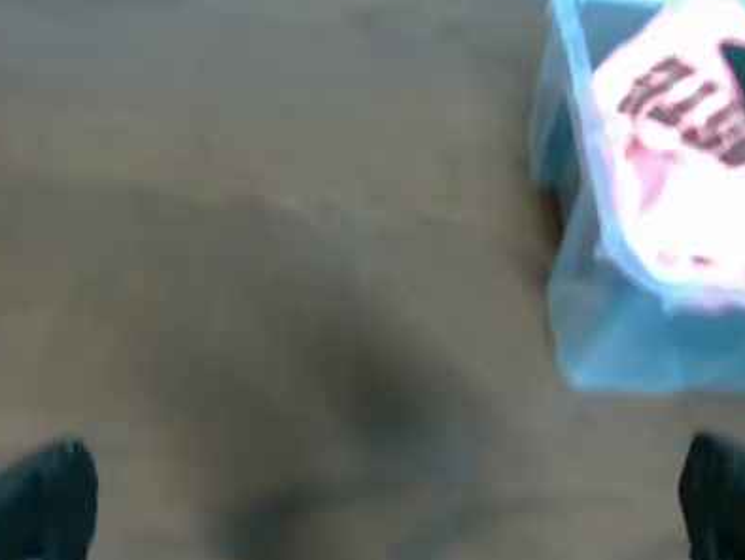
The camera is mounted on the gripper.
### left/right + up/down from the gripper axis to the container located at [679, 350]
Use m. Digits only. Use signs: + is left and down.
[-0.163, 0.121]

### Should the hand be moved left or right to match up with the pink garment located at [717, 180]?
right

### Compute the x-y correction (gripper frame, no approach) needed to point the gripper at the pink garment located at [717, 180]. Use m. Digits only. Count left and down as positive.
[-0.166, 0.028]

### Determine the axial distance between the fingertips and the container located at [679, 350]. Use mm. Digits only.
199

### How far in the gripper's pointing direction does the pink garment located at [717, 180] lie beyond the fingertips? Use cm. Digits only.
21.0

